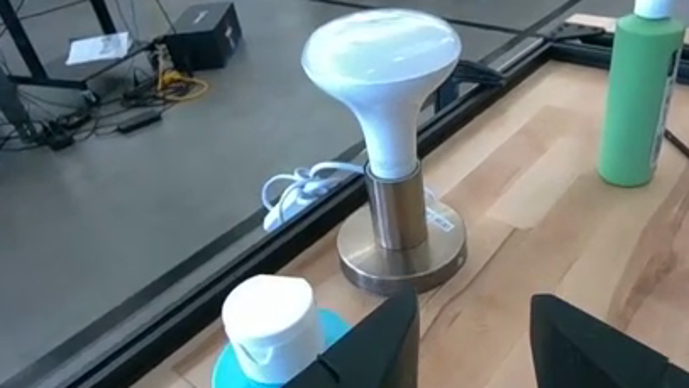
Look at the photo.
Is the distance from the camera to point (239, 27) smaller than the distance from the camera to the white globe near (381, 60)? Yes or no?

no

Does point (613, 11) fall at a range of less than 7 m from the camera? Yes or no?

yes

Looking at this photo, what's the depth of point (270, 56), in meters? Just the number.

3.125

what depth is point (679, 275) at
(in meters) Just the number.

0.350

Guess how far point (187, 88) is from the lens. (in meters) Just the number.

2.921

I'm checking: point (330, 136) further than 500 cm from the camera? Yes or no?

no

